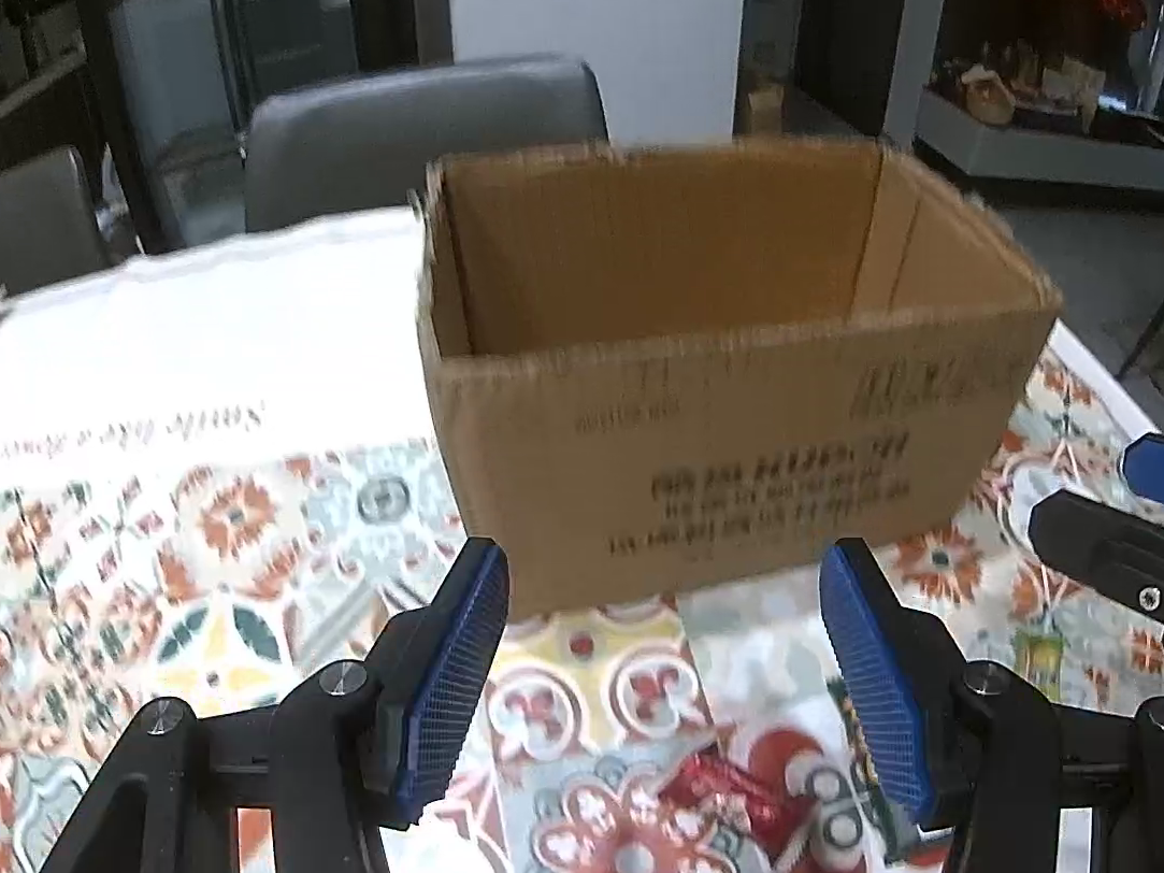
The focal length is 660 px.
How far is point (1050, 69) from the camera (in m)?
2.121
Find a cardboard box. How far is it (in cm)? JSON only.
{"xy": [692, 362], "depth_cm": 19.1}
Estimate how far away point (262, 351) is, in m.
0.414
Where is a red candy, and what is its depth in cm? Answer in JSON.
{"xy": [704, 780], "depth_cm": 21.5}
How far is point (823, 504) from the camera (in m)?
0.264
